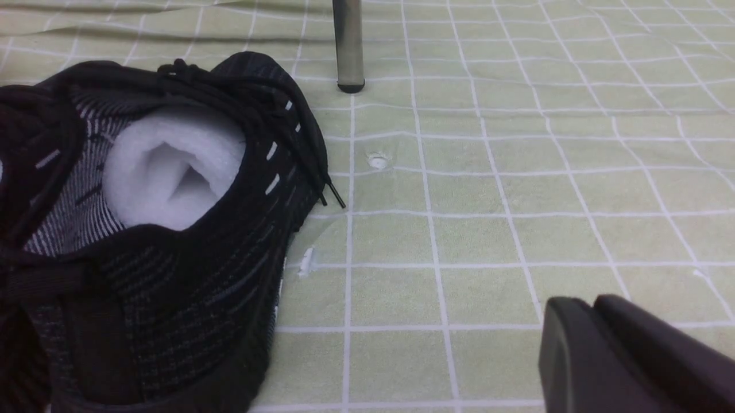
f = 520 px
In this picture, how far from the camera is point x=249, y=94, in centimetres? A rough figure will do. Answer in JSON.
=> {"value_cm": 28}
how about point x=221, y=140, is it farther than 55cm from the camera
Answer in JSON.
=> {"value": false}
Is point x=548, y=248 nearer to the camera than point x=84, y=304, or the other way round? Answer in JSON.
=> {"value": "point x=84, y=304"}
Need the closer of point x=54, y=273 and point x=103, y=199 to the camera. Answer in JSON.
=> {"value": "point x=54, y=273"}
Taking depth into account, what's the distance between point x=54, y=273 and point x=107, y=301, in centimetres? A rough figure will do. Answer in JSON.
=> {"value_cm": 2}
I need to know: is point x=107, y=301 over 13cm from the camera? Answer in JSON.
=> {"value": true}
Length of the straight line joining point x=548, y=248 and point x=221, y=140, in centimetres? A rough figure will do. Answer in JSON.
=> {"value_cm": 20}
